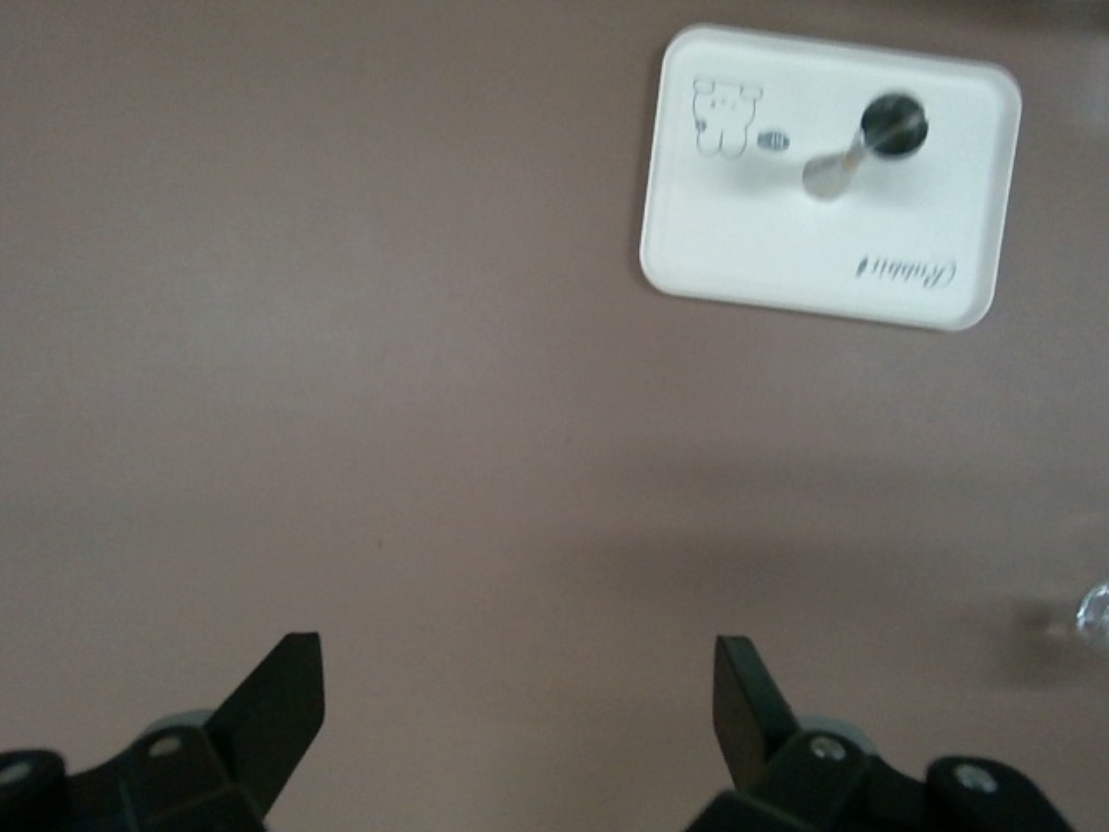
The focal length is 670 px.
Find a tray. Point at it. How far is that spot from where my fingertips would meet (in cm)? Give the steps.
Where the fingertips would meet: pixel (517, 677), depth ≈ 16.4 cm
Tray: pixel (763, 243), depth ≈ 57.4 cm
Forward = object depth − fingertip depth = 57.4 − 16.4 = 41.0 cm
Right of the fingertips ≈ 18.4 cm
Down from the fingertips ≈ -21.6 cm
Total distance = √(forward² + right² + down²) = √(41.0² + 18.4² + (-21.6)²) = 49.9 cm
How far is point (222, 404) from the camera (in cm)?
56.9
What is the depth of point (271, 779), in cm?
12.7
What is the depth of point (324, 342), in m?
0.569
